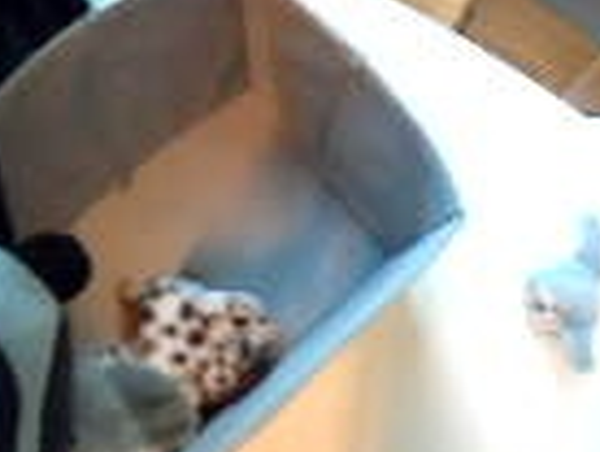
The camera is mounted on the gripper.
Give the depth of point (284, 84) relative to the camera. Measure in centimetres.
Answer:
25.9 cm.
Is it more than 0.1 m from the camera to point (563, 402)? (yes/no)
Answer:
Yes.
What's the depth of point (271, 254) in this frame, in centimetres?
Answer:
About 28.2 cm.
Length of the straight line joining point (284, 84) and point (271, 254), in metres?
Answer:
It's about 0.136 m.
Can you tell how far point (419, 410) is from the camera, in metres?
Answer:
Roughly 0.248 m.
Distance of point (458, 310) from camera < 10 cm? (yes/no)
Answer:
No.
